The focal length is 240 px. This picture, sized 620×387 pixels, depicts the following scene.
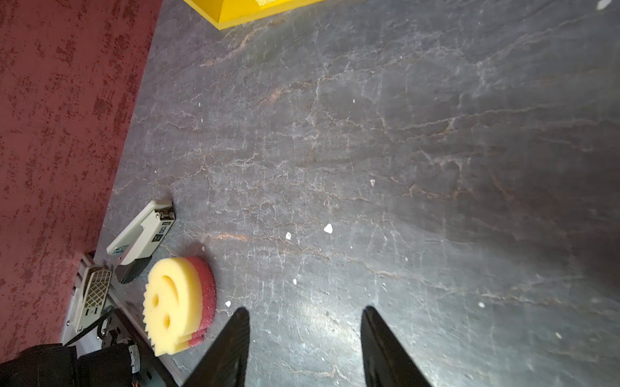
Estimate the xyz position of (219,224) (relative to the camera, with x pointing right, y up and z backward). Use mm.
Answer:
(-121, -38, -322)

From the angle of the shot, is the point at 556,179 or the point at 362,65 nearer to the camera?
the point at 556,179

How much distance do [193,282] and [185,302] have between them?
2.1cm

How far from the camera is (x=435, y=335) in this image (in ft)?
0.62

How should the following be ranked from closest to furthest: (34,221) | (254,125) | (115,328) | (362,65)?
(362,65)
(254,125)
(115,328)
(34,221)

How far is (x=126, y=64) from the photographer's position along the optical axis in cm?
52.6

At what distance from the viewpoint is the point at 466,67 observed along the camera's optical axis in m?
0.20

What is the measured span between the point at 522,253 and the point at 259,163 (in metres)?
0.25

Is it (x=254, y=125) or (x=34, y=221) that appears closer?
(x=254, y=125)

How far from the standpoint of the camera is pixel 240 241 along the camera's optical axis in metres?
0.30

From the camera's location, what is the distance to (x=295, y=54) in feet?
0.95

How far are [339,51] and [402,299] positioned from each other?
0.23m

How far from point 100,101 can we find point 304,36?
49.6 centimetres

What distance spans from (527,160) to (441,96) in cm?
7.4

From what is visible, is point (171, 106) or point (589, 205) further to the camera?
point (171, 106)

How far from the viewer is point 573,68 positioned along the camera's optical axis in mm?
167

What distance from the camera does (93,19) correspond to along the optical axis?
18.22 inches

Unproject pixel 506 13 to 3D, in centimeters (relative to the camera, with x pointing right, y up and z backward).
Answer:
(15.0, 12.9, -18.9)

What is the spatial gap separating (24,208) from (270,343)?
553 millimetres

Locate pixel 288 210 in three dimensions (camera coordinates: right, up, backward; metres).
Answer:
(-0.025, -0.016, -0.269)

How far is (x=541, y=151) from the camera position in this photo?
0.17m

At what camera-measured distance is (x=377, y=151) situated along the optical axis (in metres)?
0.23

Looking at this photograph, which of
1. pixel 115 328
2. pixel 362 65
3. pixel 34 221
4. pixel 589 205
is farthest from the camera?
pixel 34 221
